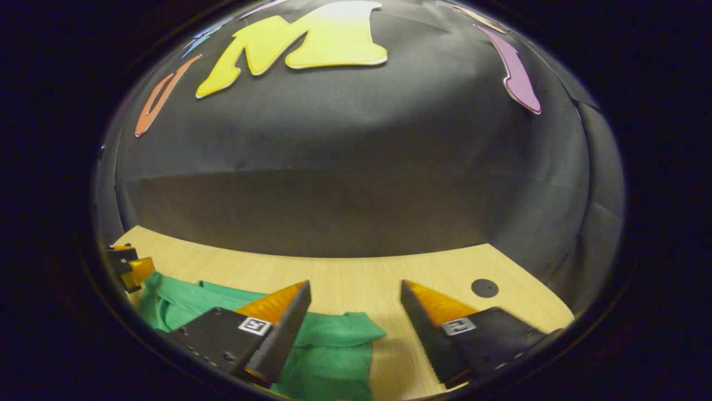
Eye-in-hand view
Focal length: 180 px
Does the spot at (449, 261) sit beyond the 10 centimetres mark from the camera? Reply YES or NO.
YES.
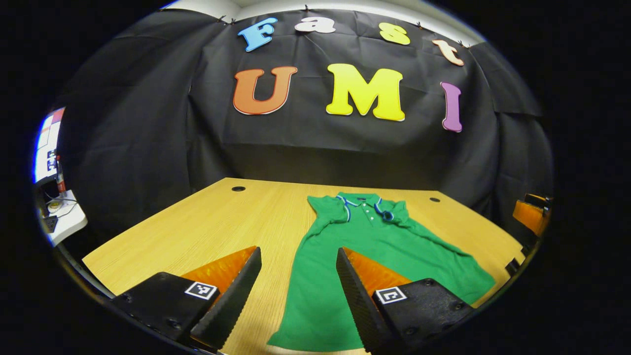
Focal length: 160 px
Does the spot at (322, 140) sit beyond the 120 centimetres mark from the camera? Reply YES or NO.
NO.
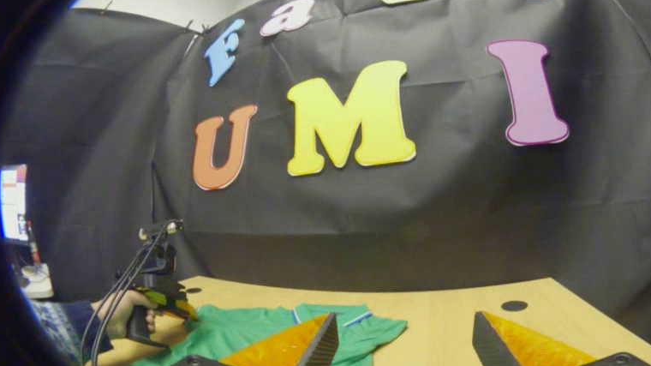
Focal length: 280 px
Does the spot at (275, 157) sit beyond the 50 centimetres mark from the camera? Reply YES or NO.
YES.
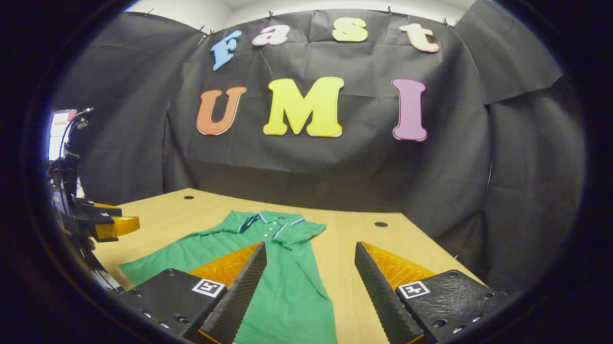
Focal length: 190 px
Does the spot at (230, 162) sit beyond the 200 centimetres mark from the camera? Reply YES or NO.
NO.
